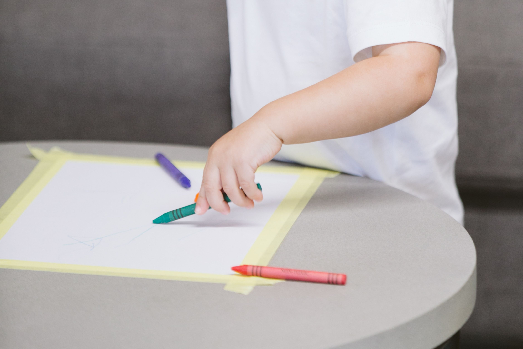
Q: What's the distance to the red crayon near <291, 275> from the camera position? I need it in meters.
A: 0.566 m
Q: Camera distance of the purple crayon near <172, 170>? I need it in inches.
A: 30.4 in
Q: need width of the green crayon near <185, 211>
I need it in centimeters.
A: 0.7 cm
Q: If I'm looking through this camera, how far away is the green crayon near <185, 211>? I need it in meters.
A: 0.659 m
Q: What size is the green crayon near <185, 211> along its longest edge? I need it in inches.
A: 3.7 in
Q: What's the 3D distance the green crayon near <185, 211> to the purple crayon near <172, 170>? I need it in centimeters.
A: 12.1 cm
